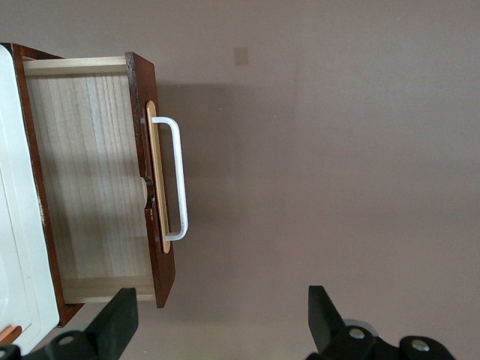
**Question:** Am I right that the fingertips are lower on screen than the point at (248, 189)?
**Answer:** yes

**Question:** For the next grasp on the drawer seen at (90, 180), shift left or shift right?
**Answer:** left

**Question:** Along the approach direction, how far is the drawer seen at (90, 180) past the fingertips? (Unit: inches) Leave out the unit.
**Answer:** 10.0

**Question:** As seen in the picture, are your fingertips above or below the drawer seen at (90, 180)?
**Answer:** below

